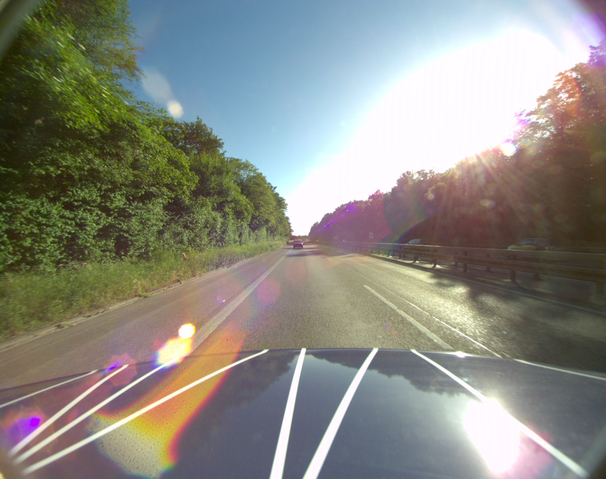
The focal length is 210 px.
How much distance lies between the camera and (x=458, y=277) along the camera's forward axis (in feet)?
28.2

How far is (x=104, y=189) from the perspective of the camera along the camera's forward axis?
892 cm

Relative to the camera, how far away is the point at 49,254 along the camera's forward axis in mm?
6711

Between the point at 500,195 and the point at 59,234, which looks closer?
the point at 59,234

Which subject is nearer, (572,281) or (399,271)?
(572,281)

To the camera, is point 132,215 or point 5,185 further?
point 132,215

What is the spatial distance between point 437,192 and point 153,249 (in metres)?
37.9

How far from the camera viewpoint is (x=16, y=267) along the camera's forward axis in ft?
20.5

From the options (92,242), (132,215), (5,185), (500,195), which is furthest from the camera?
(500,195)

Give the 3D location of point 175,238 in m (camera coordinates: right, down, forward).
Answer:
(-8.17, -0.24, 13.48)

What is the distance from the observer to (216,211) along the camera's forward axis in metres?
19.8

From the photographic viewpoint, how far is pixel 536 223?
22171mm

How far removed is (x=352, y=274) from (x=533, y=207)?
26.0 m

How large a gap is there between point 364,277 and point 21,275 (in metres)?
11.5

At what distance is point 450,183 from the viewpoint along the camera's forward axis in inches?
1620

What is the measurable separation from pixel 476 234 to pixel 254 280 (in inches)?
1287

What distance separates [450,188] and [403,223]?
45.1 feet

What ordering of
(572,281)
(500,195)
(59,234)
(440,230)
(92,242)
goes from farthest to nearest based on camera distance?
(440,230)
(500,195)
(92,242)
(59,234)
(572,281)

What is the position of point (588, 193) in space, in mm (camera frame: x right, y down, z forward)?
(20539, -3475, 15364)

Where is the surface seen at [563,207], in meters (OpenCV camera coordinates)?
(24.75, -3.31, 20.29)

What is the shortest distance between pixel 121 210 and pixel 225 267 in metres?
5.63

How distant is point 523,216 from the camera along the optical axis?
24.6m

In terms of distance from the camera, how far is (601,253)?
38.0 feet
